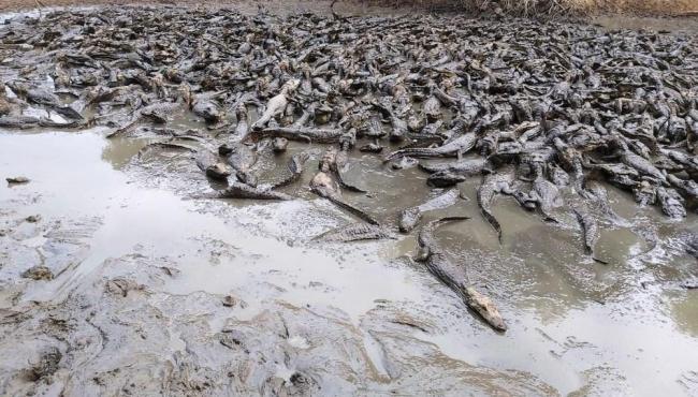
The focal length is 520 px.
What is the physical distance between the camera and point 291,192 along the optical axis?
550cm

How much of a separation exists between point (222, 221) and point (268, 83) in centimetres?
449

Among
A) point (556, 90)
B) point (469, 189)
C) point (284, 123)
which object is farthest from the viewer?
point (556, 90)

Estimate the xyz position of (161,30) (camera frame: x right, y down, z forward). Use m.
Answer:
(-4.59, -4.12, 12.80)

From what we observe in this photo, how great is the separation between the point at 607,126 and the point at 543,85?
2328 millimetres

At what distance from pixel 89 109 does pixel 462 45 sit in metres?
8.11

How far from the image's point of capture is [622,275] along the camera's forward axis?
4.32m

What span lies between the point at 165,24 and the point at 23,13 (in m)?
4.41

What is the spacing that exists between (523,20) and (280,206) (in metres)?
12.9

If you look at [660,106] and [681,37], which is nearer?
[660,106]

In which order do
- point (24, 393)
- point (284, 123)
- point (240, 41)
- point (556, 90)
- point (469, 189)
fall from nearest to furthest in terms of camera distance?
1. point (24, 393)
2. point (469, 189)
3. point (284, 123)
4. point (556, 90)
5. point (240, 41)

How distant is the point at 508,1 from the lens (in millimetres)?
15859

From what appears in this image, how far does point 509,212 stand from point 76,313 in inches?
153

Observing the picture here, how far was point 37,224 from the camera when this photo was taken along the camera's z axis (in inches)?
184

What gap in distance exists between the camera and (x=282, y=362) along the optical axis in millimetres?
3281

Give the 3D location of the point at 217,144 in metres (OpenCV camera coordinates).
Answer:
(-1.67, -0.69, 6.65)

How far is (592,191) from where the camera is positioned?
5.60 meters

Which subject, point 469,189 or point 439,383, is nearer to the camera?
point 439,383

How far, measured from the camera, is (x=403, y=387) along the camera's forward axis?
316 centimetres

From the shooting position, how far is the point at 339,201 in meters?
5.23

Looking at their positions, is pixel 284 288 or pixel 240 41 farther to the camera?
pixel 240 41

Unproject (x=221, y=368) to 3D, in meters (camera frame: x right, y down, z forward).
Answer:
(-0.77, 1.03, 3.18)

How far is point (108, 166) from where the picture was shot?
5.90m
